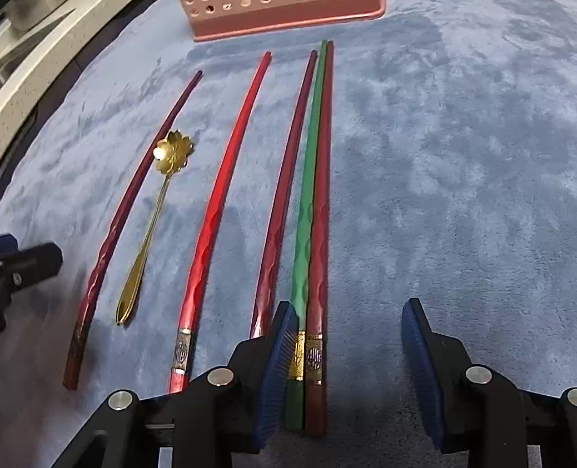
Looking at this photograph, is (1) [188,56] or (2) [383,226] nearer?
(2) [383,226]

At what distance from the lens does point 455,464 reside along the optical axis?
0.094 meters

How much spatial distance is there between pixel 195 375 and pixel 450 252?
0.400 feet

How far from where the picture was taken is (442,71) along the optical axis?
0.180 meters

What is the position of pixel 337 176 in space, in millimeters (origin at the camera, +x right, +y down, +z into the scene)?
(24, -28, 166)

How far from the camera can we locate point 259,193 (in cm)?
17.5

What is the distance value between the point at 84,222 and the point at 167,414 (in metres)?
0.178

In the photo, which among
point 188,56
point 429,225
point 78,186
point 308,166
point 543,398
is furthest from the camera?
point 188,56

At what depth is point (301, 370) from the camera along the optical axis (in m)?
0.128

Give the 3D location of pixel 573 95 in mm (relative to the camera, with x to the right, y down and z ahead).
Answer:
(172, -87, 145)

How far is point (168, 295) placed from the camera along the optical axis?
0.161 m

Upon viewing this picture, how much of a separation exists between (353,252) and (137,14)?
1.925 feet

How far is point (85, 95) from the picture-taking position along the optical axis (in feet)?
1.022

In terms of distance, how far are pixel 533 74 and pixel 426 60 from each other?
73 millimetres

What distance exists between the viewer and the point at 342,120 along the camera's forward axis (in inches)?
7.19

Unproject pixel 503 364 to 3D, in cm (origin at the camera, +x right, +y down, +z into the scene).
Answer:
(7.9, 5.1, 10.5)

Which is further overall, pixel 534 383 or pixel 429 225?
pixel 429 225

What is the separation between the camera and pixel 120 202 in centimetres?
20.2

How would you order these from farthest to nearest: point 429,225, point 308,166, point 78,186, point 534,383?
point 78,186, point 308,166, point 429,225, point 534,383

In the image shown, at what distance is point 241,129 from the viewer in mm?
197

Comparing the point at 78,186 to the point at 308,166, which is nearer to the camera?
the point at 308,166

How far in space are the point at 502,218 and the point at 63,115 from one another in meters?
0.410

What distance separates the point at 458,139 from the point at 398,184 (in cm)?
4.3
